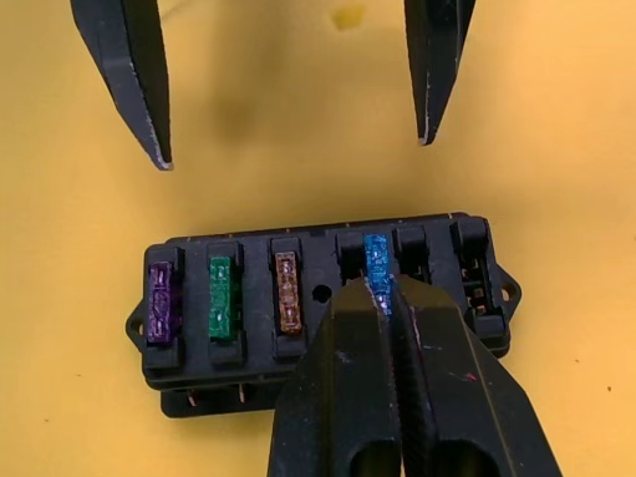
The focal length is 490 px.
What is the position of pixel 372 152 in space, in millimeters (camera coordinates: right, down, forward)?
(18, -28, 159)

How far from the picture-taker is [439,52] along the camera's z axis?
0.124m

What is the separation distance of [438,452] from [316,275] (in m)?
0.066

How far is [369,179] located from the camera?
0.156 metres

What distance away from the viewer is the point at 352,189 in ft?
0.510

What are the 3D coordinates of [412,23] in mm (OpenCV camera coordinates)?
(26, -59, 132)

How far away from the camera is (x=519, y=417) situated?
6.2 centimetres

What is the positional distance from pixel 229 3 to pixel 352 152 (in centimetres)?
7.5

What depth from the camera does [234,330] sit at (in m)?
0.114

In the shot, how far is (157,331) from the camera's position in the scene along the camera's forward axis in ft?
0.365

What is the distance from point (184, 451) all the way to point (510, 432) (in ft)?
0.329

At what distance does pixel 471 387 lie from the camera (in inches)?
2.49

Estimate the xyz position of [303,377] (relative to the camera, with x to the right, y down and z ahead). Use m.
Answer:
(-0.002, 0.020, 0.070)

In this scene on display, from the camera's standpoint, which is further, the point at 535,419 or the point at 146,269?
the point at 146,269

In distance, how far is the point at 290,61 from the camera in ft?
0.564

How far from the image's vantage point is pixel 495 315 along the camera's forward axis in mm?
113

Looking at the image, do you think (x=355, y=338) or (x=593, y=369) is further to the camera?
(x=593, y=369)

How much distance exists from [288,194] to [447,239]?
0.183ft

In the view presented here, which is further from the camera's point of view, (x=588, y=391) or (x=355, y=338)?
(x=588, y=391)

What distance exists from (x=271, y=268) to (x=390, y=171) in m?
0.058
